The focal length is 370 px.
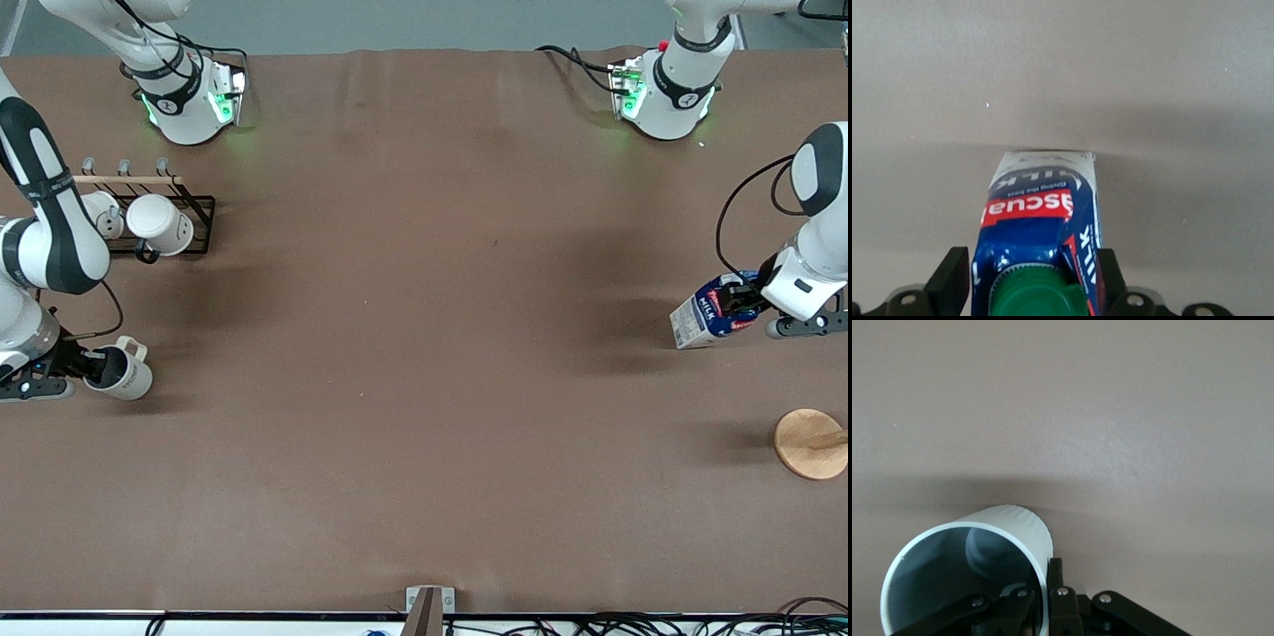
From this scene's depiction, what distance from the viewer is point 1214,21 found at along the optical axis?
0.29 m

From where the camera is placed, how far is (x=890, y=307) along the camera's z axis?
0.373ft

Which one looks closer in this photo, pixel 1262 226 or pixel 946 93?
pixel 946 93

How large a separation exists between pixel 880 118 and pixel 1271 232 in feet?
1.18

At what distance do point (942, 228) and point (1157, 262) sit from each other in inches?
7.76

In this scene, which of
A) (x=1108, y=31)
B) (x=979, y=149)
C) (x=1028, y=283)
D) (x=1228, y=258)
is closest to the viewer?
(x=1028, y=283)

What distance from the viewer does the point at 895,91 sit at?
30.6 cm

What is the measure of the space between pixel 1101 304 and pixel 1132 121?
0.651 feet

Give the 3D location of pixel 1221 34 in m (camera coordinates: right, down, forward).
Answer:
(0.129, -0.101, 0.297)

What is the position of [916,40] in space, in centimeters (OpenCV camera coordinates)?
(-12.0, -9.7, 29.7)

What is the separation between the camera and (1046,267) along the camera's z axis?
14.2 centimetres

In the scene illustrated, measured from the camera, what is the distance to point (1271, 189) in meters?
0.33

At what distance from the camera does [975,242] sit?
0.34 m

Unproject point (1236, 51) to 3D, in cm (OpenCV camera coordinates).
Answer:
(14.2, -8.7, 30.1)

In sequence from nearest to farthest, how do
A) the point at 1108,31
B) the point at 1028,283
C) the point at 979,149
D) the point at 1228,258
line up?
the point at 1028,283, the point at 1108,31, the point at 979,149, the point at 1228,258

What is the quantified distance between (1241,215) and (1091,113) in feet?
0.53

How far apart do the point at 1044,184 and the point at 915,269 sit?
22.6cm

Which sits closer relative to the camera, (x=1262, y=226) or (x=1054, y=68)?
(x=1054, y=68)

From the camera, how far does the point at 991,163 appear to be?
1.052ft

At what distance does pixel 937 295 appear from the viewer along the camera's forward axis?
0.401ft

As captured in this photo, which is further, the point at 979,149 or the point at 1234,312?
the point at 1234,312

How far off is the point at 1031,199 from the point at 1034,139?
15.4 cm

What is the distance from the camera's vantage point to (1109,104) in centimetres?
31.0
